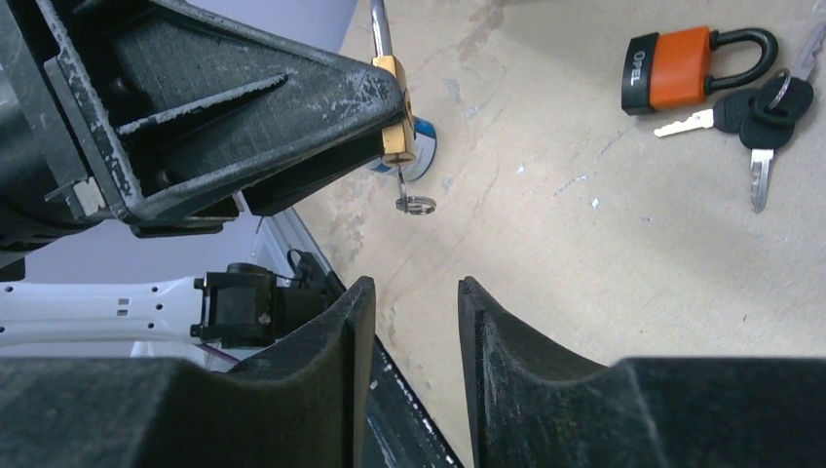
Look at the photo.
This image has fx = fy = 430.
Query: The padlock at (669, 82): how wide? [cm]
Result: Approx. 4.1 cm.
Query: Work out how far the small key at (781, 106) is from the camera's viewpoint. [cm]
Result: Approx. 20.5 cm.
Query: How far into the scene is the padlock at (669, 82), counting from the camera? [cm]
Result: Approx. 23.8 cm.
